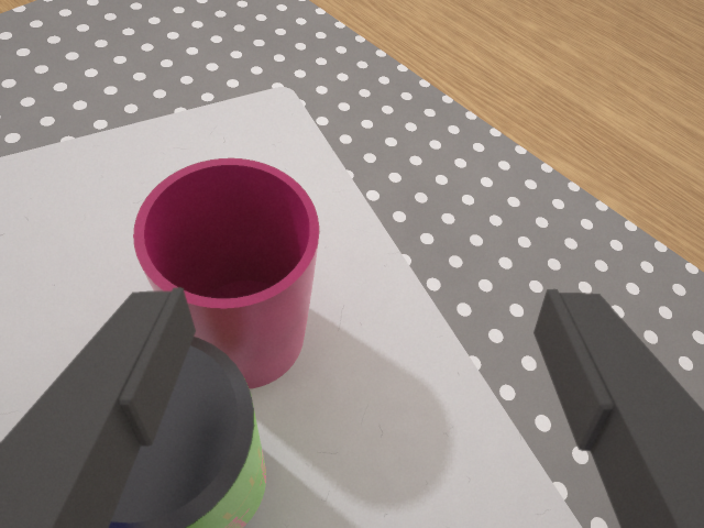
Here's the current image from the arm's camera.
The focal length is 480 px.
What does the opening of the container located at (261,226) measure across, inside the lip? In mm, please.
62 millimetres

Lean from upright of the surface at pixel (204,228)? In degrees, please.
1 deg

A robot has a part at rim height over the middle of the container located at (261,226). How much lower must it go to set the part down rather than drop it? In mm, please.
101 millimetres

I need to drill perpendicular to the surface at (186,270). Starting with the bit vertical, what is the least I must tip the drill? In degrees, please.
89 deg

